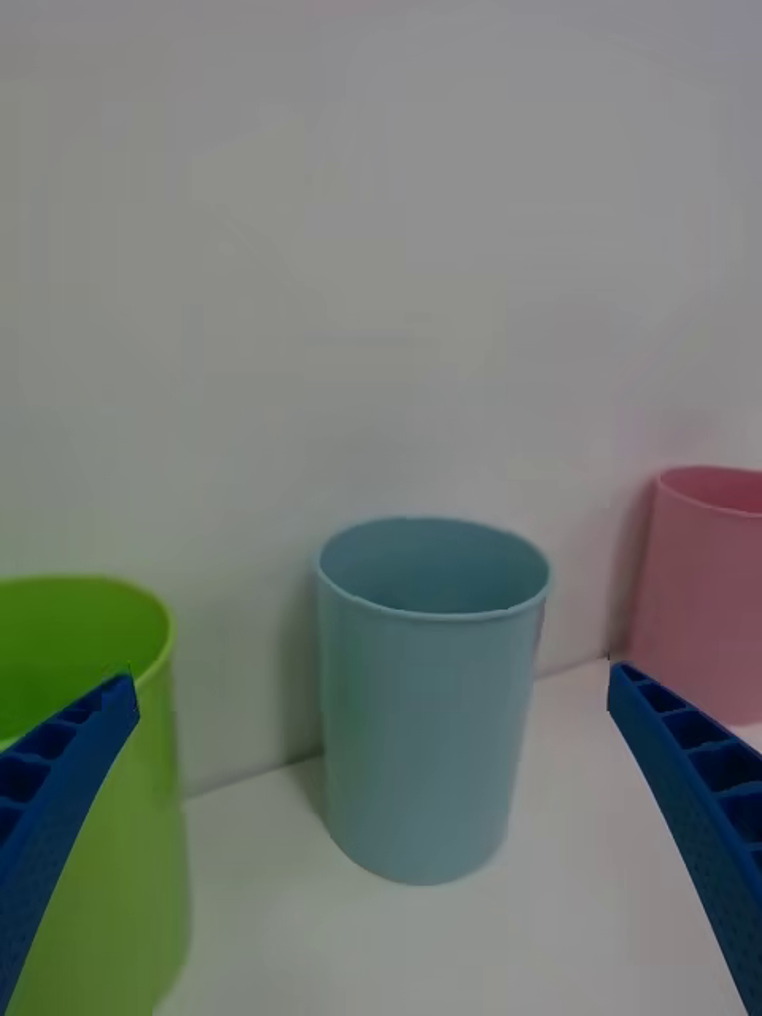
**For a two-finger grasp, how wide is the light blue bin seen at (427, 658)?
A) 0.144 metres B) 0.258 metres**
A)

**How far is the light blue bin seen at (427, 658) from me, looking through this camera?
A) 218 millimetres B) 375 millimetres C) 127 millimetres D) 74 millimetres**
B)

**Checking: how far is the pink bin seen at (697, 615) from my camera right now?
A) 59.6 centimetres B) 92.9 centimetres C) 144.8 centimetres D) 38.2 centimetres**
A)

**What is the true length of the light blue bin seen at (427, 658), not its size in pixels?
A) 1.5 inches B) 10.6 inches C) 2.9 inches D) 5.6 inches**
B)

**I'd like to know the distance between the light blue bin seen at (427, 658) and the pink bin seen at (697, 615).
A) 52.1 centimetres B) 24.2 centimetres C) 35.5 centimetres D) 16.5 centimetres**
C)

